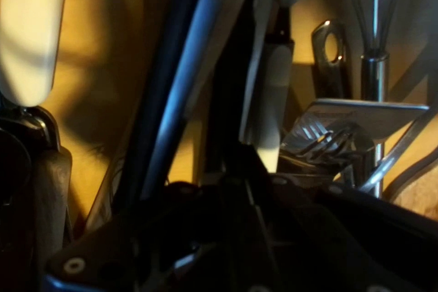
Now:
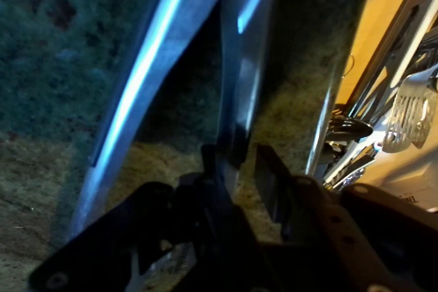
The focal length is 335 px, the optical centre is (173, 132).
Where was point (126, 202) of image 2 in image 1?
on the gripper
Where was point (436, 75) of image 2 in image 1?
out of view
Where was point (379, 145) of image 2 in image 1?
out of view
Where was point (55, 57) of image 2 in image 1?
out of view
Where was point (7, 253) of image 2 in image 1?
out of view
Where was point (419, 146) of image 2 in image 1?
out of view
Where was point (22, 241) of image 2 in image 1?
out of view
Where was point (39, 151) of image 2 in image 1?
out of view
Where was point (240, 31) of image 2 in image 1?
out of view
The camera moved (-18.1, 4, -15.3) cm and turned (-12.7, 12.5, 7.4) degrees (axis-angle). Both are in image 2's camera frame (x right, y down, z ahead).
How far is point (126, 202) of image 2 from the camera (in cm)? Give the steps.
Match in image 1: it moves with the camera, so can't triangulate
Depth ≈ 11.3 cm
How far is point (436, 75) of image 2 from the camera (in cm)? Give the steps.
Match in image 1: out of view, so can't triangulate
Depth ≈ 42.4 cm
